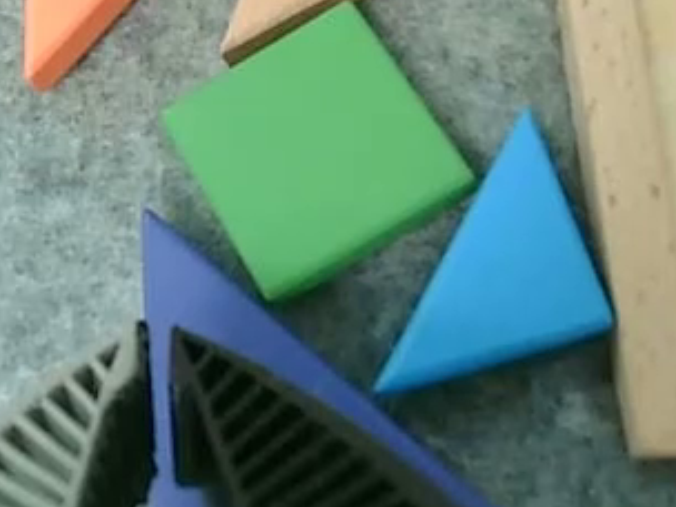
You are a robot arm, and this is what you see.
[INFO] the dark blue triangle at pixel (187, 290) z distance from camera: 145 mm
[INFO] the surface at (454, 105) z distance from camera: 162 mm
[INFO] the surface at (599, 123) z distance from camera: 148 mm
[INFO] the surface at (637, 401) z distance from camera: 143 mm
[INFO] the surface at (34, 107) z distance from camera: 164 mm
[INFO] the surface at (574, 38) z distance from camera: 150 mm
